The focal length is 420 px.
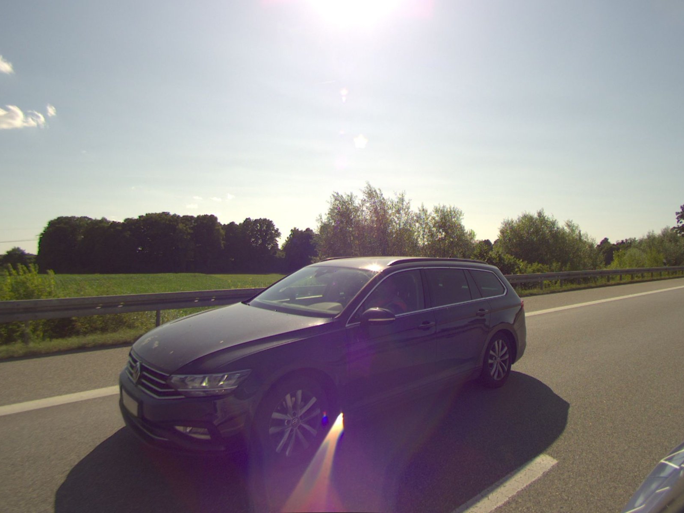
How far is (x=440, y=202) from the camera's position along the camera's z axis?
24.8 meters

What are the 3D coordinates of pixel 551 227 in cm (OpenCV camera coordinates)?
(1565, -213, 3204)

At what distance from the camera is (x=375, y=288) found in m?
5.41

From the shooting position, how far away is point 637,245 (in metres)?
54.8

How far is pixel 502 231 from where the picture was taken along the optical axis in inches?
1252

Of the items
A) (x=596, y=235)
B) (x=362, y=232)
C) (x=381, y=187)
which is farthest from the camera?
(x=596, y=235)

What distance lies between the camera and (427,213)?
24349 millimetres

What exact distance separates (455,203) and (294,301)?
22.7 meters

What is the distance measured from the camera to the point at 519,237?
1238 inches

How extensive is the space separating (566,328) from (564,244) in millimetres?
25482

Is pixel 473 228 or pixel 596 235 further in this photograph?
pixel 596 235

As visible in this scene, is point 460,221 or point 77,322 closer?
point 77,322

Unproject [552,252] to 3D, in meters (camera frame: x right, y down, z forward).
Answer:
(15.15, -0.33, 30.74)

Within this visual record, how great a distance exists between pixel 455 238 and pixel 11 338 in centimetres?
2160

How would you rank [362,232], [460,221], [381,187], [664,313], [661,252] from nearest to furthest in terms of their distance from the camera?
1. [664,313]
2. [362,232]
3. [381,187]
4. [460,221]
5. [661,252]

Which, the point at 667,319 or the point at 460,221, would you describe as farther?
the point at 460,221

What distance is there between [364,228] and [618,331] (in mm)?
11974

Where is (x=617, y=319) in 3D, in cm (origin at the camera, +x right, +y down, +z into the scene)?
(632, 138, 988)

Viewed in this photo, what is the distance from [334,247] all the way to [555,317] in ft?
36.0

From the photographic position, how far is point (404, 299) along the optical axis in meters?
4.92

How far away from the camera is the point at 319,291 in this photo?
497 centimetres

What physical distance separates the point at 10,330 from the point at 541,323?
11.1 m

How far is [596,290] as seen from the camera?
57.7 feet
